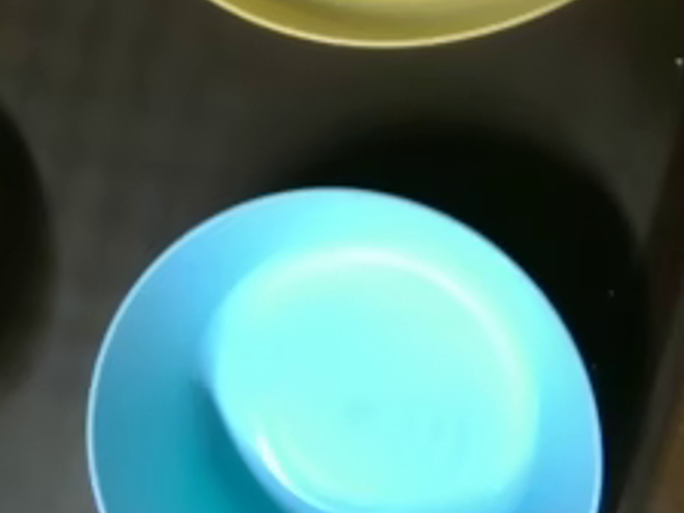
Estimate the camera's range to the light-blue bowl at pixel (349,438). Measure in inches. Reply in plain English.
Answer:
Relative to the camera, the light-blue bowl at pixel (349,438) sits at a depth of 10.6 in.
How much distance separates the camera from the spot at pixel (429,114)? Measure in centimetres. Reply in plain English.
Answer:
Seen from the camera, the spot at pixel (429,114) lies at a depth of 26.9 cm.
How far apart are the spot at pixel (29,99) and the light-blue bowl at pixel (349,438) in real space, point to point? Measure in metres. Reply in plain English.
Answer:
The light-blue bowl at pixel (349,438) lies at a distance from the spot at pixel (29,99) of about 0.137 m.
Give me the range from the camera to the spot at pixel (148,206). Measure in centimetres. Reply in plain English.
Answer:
The estimated depth of the spot at pixel (148,206) from the camera is 28.3 cm.
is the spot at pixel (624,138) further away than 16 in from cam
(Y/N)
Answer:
N.
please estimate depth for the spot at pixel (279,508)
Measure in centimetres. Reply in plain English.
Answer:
Looking through the camera, the spot at pixel (279,508) is about 27.1 cm away.
